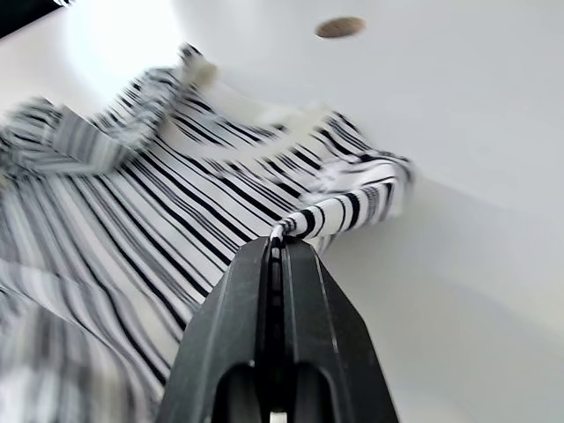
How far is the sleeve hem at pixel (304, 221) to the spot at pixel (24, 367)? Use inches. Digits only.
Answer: 5.5
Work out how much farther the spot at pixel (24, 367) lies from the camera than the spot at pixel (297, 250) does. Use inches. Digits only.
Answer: 1.4
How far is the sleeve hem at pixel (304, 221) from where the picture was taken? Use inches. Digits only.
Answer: 3.8
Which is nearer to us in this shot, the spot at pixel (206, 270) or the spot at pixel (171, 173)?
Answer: spot at pixel (206, 270)
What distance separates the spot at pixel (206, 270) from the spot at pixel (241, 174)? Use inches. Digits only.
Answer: 2.8
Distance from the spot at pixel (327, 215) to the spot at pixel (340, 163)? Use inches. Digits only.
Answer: 3.0
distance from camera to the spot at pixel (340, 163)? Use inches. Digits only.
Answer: 6.6
